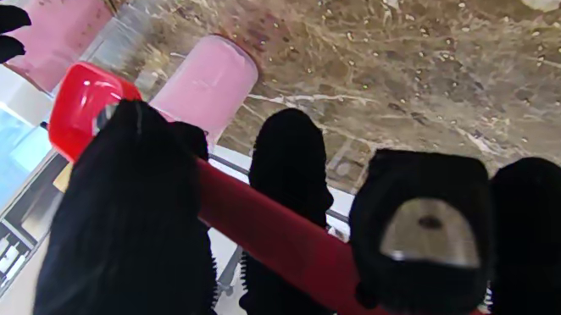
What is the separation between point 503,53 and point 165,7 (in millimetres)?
249

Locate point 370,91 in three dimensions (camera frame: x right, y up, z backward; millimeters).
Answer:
(61, 44, -318)

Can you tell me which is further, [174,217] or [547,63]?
[547,63]

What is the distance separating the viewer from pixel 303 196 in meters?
0.13

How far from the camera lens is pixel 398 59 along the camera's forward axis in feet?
0.88

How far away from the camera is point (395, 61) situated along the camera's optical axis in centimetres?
27.3

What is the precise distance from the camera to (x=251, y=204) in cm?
10.1

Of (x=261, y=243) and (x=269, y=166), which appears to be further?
(x=269, y=166)

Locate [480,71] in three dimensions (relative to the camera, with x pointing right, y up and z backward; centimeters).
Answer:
(10.2, 4.4, -24.3)

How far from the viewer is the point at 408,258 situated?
0.07 meters

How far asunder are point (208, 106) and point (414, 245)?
298mm

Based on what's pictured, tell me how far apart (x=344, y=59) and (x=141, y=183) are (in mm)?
242

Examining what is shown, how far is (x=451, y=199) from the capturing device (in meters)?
0.07

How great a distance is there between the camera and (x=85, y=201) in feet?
0.24

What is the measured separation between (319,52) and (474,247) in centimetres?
25.5

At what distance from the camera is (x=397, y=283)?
66mm

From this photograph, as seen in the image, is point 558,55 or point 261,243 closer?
point 261,243
